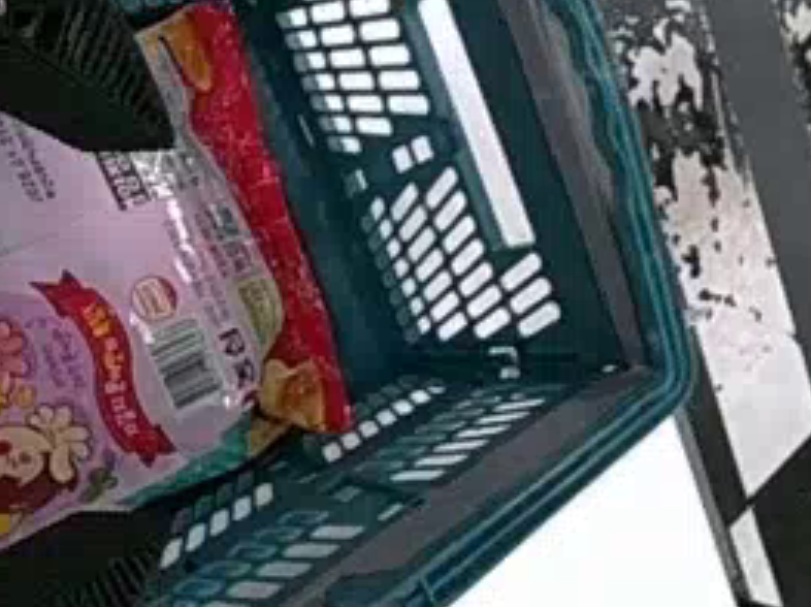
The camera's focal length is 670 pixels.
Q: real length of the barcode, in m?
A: My estimate is 0.027m.
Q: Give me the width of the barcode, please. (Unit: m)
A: roughly 0.016m
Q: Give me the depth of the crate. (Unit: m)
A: It's roughly 0.233m from the lens.
